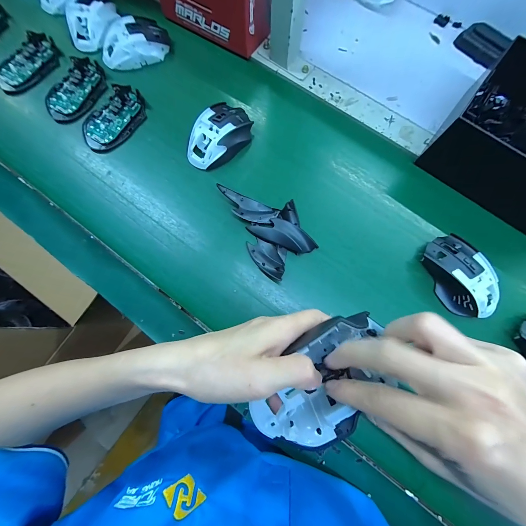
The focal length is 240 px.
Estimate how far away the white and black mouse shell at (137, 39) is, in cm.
39.8
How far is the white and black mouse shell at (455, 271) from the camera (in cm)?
31.5
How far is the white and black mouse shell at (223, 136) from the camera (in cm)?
36.0
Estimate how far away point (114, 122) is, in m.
0.361
